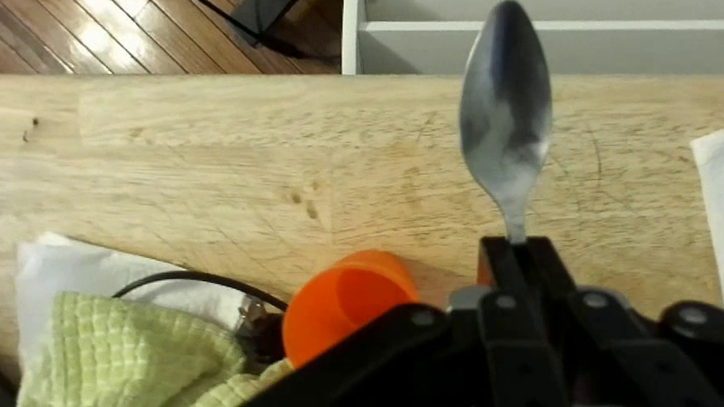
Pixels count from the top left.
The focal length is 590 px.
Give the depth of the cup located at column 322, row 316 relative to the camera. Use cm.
About 34.4 centimetres
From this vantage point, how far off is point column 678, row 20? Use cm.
About 46.8 centimetres
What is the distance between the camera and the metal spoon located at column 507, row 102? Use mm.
About 150 millimetres
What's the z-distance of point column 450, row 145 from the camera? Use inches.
About 14.7 inches
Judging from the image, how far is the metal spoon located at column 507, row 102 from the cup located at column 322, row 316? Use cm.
About 22.2 centimetres
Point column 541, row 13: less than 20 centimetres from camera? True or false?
False
